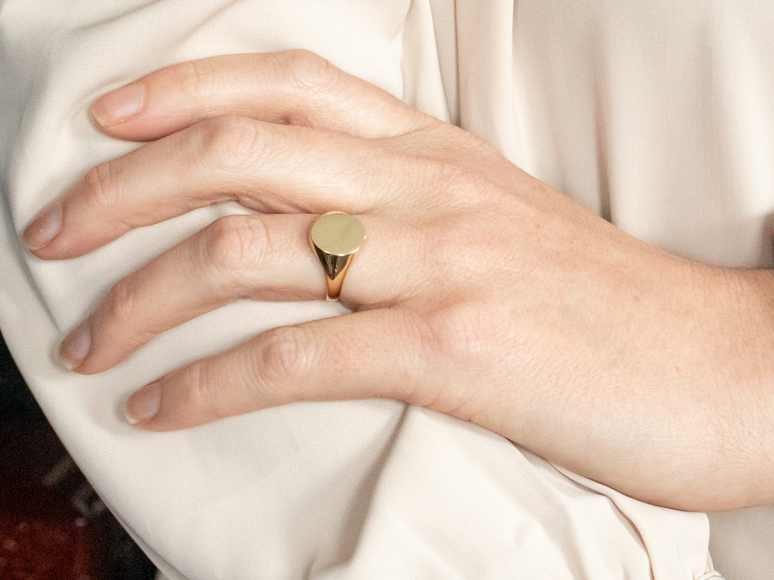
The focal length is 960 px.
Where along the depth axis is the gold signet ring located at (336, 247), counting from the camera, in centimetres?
Its depth is about 20.3 centimetres.
